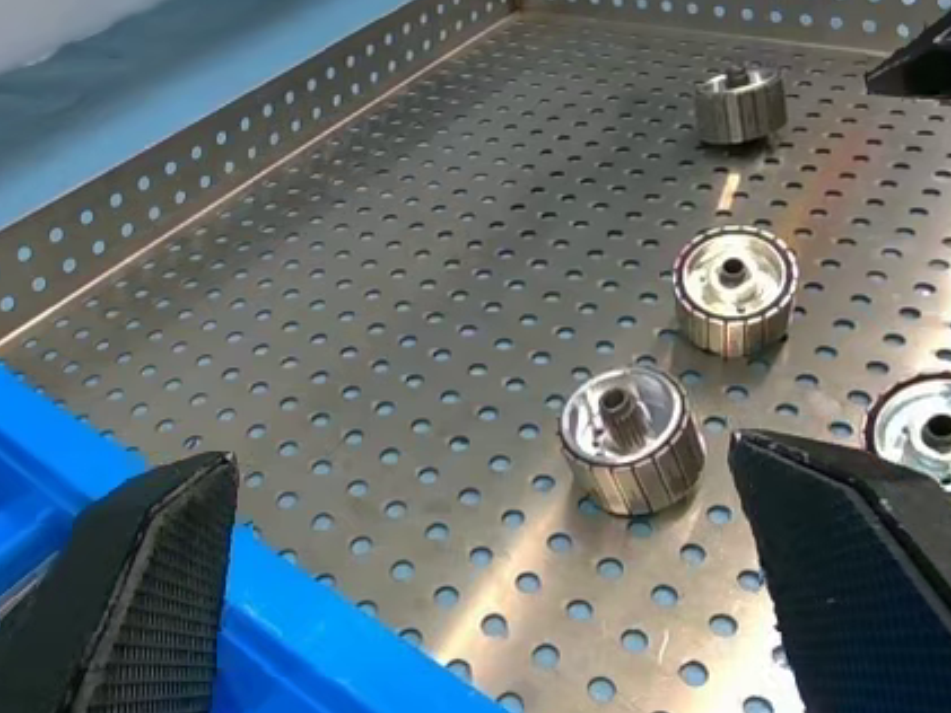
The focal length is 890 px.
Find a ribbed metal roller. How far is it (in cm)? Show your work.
Position in the image: (742, 107)
Edges: (696, 109), (784, 102)
Span in the image = sqrt((784 - 696)**2 + (109 - 102)**2) = 88 px
True span ~ 3.7 cm
Depth = focal length * true span / span in the image = 890 * 3.7 / 88 = 37.4 cm
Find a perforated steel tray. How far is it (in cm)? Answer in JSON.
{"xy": [355, 285], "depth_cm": 36.5}
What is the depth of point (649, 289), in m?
0.335
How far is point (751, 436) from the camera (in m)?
0.106
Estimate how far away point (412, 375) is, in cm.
31.8
